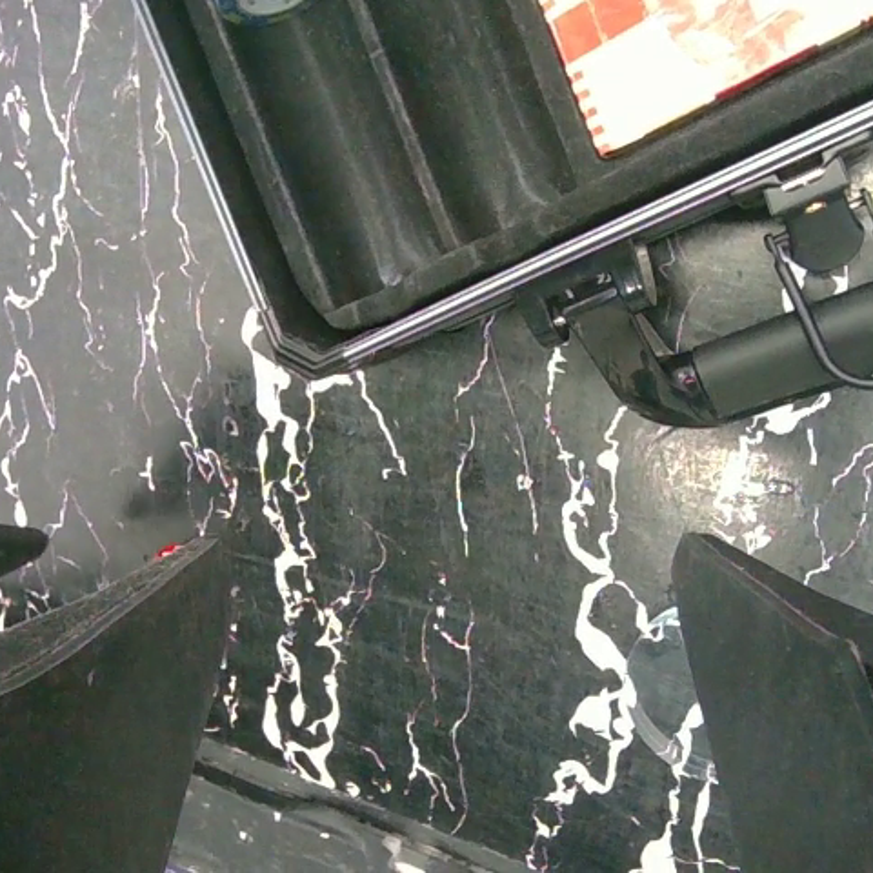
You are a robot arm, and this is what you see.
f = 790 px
Projected onto the approach axis, the distance from the fingertips to the case near (x=428, y=208) comes to 14 cm.
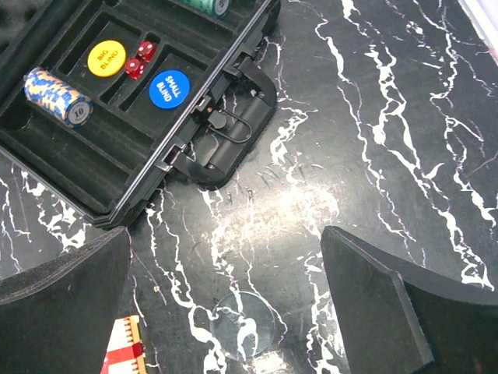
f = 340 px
Projected onto the approach axis, the distance from the fingertips to the blue-yellow chip roll near (x=50, y=93) comes to 24 cm.
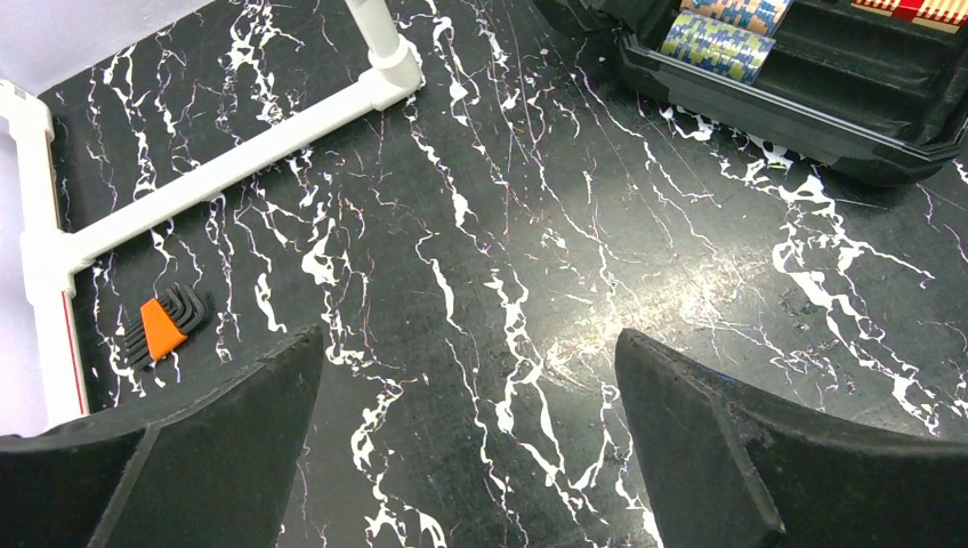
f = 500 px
Projected onto the approach axis, the distance from the fingertips to the case near (x=855, y=97) comes to 23 cm.
